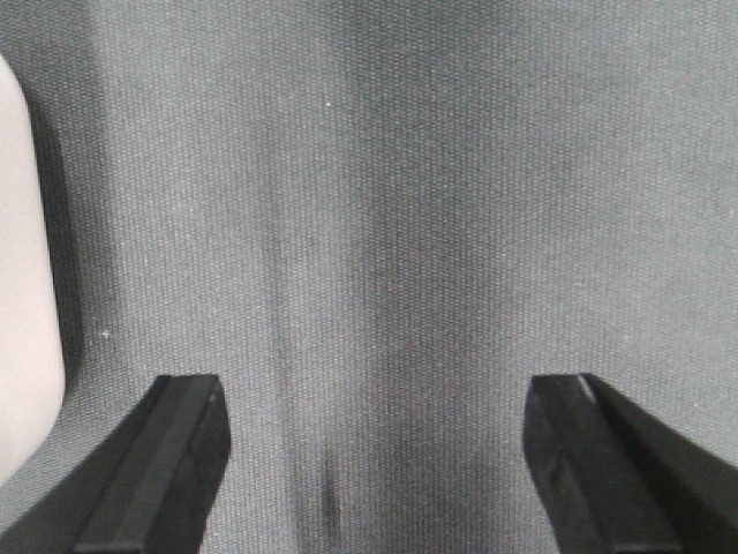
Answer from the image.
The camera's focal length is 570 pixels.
<question>Looking at this photo, what's the depth of the spot at (261, 431), in centimetres?</question>
<answer>24.6 cm</answer>
<question>Looking at this photo, what's the depth of the spot at (527, 185), in centimetres?</question>
<answer>22.6 cm</answer>
<question>Looking at this photo, what's the depth of the spot at (14, 421), in centimetres?</question>
<answer>20.5 cm</answer>
<question>Looking at this photo, what's the depth of the spot at (446, 498), in centimetres?</question>
<answer>24.2 cm</answer>
